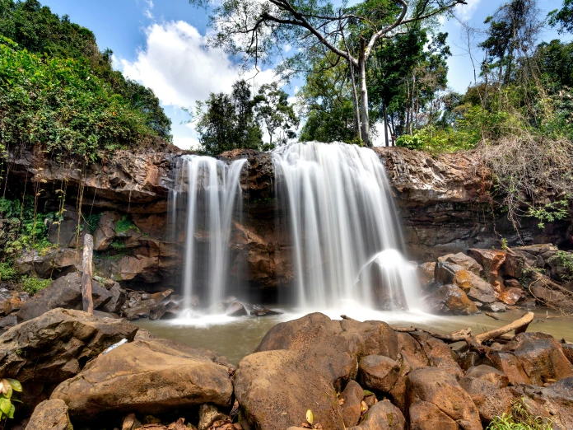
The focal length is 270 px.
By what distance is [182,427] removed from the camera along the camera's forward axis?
8.44 feet

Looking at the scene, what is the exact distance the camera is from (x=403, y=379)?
3258mm

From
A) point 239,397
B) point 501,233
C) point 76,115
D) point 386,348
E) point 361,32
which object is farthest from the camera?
point 361,32

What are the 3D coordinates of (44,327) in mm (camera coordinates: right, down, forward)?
(-2867, 1327, 3057)

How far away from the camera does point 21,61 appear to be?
8076 millimetres

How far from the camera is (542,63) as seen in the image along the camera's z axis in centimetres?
1351

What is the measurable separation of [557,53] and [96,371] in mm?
23933

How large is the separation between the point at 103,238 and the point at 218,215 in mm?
4011

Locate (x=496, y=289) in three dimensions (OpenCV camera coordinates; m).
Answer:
(6.96, 2.48, 9.18)

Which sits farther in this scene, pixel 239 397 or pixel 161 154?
pixel 161 154

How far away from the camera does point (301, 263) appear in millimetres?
10536

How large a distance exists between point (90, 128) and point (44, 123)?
1170 millimetres

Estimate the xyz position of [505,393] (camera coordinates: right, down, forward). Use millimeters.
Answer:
(2271, 1860, 2884)

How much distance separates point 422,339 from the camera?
4238 millimetres

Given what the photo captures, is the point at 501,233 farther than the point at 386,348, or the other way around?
the point at 501,233

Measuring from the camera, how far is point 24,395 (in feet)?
9.51

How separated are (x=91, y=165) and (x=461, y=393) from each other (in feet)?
34.6

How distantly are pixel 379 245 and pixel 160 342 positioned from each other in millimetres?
8907

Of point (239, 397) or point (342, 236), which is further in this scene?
point (342, 236)

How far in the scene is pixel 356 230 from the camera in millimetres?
10745

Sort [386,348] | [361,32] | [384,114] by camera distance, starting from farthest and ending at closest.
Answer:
[384,114]
[361,32]
[386,348]

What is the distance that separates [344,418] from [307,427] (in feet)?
1.97

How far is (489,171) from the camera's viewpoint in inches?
426
